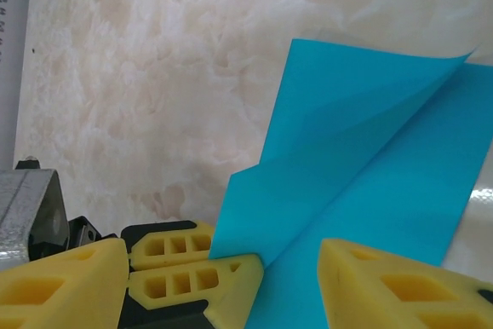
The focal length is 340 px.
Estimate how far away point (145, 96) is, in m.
0.286
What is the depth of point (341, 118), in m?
0.150
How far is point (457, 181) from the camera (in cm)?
12.1
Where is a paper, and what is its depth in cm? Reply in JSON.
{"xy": [379, 137], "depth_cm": 13.9}
